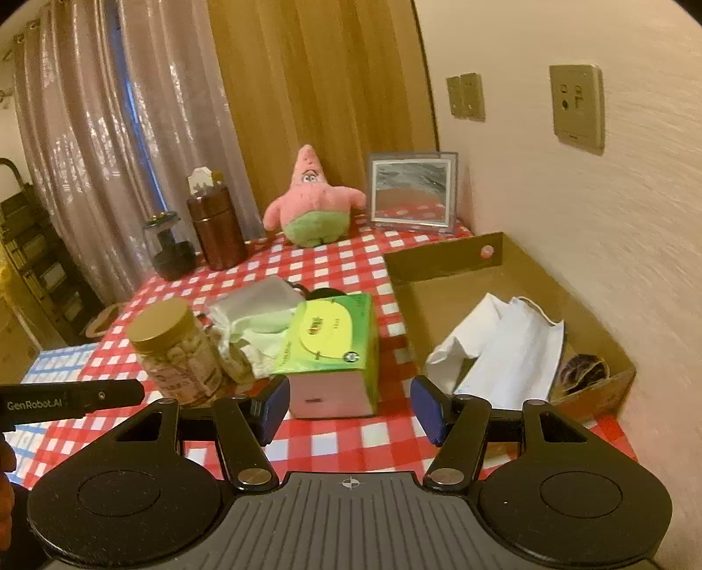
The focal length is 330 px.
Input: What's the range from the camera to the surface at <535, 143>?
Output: ~34.3cm
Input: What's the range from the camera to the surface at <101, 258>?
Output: ~178.2cm
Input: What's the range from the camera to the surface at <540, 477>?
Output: ~5.5cm
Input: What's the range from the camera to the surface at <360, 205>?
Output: ~75.6cm
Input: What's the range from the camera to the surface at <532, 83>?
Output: ~29.3cm
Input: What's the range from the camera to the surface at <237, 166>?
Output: ~156.7cm
